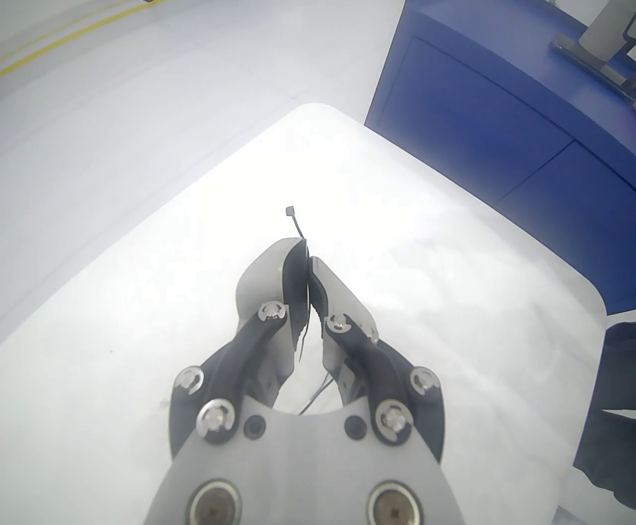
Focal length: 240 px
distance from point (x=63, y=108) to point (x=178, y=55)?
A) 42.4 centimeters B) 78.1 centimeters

B) 78.1 centimeters

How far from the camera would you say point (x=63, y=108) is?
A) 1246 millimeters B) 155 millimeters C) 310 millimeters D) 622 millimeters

A) 1246 millimeters

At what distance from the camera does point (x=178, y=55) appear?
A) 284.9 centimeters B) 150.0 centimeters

B) 150.0 centimeters

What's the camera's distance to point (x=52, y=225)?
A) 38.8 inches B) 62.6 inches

A) 38.8 inches

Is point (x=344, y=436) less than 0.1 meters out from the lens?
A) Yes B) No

A) Yes

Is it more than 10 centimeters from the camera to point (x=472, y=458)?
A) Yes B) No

A) Yes

